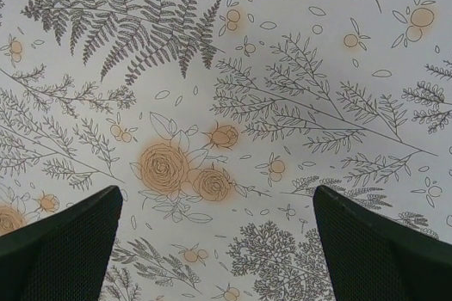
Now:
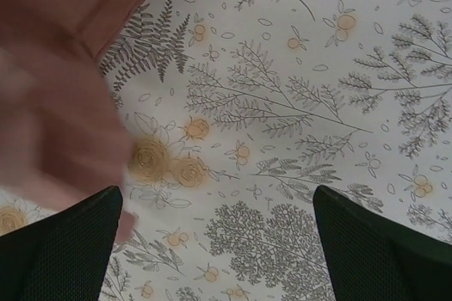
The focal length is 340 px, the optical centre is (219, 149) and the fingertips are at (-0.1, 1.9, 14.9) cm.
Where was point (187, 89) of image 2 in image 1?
[214, 88]
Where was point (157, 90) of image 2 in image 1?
[177, 87]
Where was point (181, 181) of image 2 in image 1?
[202, 193]
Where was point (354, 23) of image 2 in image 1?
[432, 19]
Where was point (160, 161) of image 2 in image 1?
[178, 170]
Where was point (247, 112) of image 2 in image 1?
[286, 120]
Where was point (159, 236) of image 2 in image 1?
[175, 251]
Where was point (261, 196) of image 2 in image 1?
[294, 217]
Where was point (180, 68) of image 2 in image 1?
[206, 62]
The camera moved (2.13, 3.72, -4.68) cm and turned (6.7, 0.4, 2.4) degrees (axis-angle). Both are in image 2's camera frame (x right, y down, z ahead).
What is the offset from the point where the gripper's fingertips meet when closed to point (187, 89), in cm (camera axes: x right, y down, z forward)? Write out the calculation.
Match in image 1: (214, 88)
Lens distortion: small
Without the rotation = (214, 88) rotated by (-6.7, -0.4, -2.4) degrees = (210, 129)
Shift in y = 129 - 89 = 40 px
Pixels from centre = 129 - 149 = -20 px
Depth = (focal length * move down - pixels from centre * move ahead) / shift = (340 * 3.72 - (-20) * (-4.68)) / 40 = (1264.8 - 93.6) / 40 = 1171.2 / 40 = 29.3 cm
Right of the camera = (x - centre x) * depth / focal length = (187 - 219) * 29.3 / 340 = -2.8 cm
Down from the camera = (y - centre y) * depth / focal length = (89 - 149) * 29.3 / 340 = -5.2 cm
From the fingertips = (right, down, depth) - fingertips = (-2.8, -5.2, 29.3) - (-0.1, 1.9, 14.9) = (-2.7, -7.1, 14.4) cm
Would the fingertips close on that exact spot? no
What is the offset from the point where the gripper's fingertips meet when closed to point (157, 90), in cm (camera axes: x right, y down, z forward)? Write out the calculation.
Match in image 1: (177, 87)
Lens distortion: small
Without the rotation = (177, 87) rotated by (-6.7, -0.4, -2.4) degrees = (173, 129)
Shift in y = 129 - 90 = 39 px
Pixels from centre = 129 - 149 = -20 px
Depth = (focal length * move down - pixels from centre * move ahead) / shift = (340 * 3.72 - (-20) * (-4.68)) / 39 = (1264.8 - 93.6) / 39 = 1171.2 / 39 = 30.0 cm
Right of the camera = (x - centre x) * depth / focal length = (157 - 219) * 30.0 / 340 = -5.5 cm
Down from the camera = (y - centre y) * depth / focal length = (90 - 149) * 30.0 / 340 = -5.2 cm
From the fingertips = (right, down, depth) - fingertips = (-5.5, -5.2, 30.0) - (-0.1, 1.9, 14.9) = (-5.4, -7.1, 15.1) cm
Would the fingertips close on that exact spot? no
